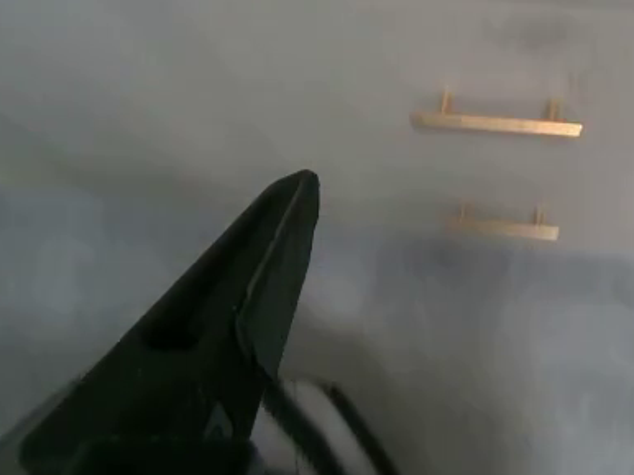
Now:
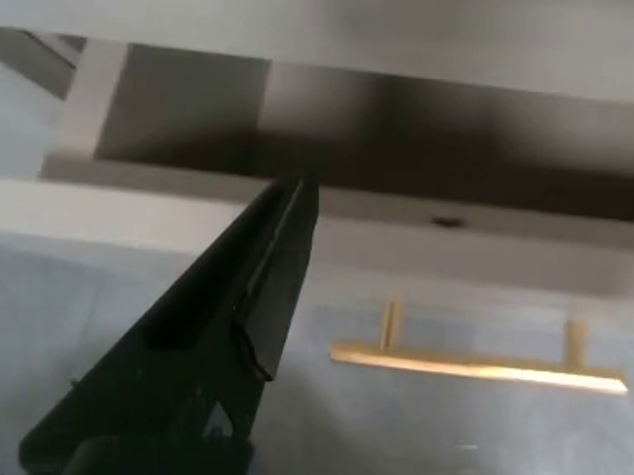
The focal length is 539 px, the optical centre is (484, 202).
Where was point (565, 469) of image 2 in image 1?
[580, 420]
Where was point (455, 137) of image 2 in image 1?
hidden
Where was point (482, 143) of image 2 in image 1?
hidden
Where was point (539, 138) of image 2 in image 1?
hidden
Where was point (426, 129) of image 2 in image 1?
hidden
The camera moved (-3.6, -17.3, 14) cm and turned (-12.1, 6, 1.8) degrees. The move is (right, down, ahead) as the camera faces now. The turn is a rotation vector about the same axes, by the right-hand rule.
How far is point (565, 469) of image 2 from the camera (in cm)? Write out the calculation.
Match in image 1: (580, 420)
Lens distortion: small
With the camera's turn undone = (580, 420) rotated by (12.1, -6, -1.8) degrees = (523, 292)
Shift in y = 292 − 469 = -177 px
Pixels from centre = 292 − 202 = 90 px
Depth = (focal length × move down − pixels from centre × move ahead) ÷ shift = (539 × (-17.3) − 90 × 14) ÷ (-177) = (-9324.7 − 1260) ÷ (-177) = -10584.7 ÷ (-177) = 59.8 cm
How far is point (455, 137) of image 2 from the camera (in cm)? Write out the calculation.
Match in image 1: hidden, so can't triangulate
Depth by eye ≈ 34.0 cm
